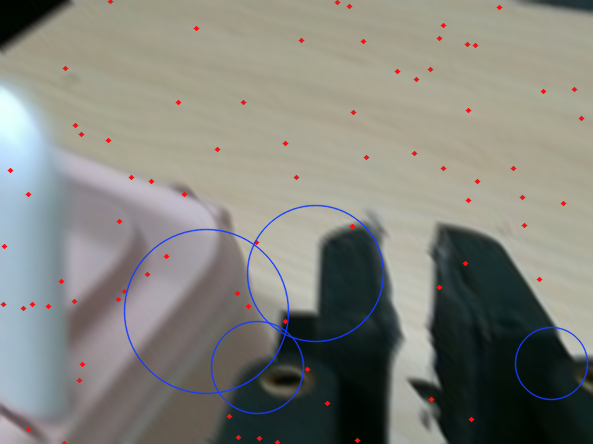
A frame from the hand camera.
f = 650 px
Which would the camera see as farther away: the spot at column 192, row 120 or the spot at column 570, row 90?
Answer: The spot at column 192, row 120.
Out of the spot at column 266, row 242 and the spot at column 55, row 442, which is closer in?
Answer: The spot at column 55, row 442.
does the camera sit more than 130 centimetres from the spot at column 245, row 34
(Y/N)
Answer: N.
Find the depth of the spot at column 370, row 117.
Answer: Roughly 45.0 centimetres.
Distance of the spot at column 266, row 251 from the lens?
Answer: Roughly 38.6 centimetres.
